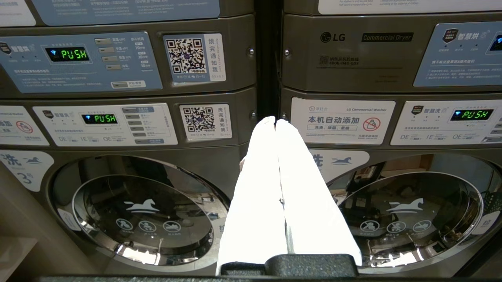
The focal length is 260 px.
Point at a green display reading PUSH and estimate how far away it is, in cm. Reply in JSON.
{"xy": [91, 118], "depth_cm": 55.0}
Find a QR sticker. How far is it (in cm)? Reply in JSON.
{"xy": [185, 48], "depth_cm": 45.4}
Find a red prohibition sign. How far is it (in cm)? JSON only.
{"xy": [371, 123], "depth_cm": 52.5}
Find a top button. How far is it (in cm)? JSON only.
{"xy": [100, 41], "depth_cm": 44.3}
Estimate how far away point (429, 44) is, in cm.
41.5
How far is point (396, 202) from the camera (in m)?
0.70
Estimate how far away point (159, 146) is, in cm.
59.2
